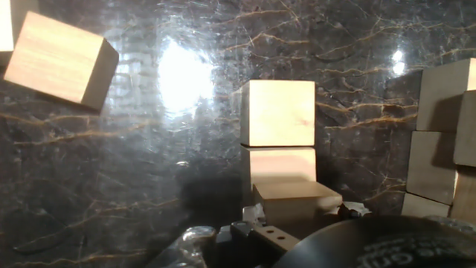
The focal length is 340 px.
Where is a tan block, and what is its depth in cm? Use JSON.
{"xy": [291, 200], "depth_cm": 17.9}
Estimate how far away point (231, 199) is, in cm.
29.3
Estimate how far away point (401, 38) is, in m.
0.315
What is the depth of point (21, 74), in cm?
21.9
